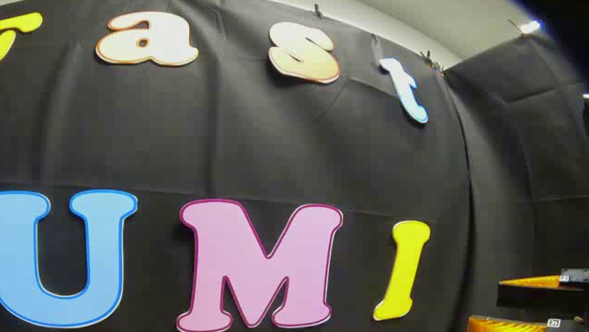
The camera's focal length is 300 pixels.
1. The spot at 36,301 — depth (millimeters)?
approx. 296 mm
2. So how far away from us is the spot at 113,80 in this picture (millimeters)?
approx. 481 mm
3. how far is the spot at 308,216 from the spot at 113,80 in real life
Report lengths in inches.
approx. 19.2 in
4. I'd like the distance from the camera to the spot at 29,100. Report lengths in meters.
approx. 0.386 m
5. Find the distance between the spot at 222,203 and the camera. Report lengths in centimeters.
approx. 50.0 cm
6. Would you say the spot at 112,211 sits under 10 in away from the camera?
no
